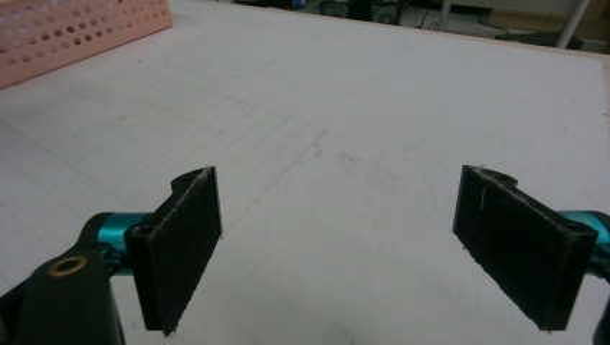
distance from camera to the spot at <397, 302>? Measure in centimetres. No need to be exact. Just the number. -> 16
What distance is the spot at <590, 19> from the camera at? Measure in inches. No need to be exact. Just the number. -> 68
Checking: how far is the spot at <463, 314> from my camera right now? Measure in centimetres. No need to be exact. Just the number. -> 15
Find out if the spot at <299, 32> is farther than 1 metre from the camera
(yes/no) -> no
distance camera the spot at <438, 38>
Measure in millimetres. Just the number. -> 409
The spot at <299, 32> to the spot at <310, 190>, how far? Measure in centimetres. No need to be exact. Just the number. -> 32
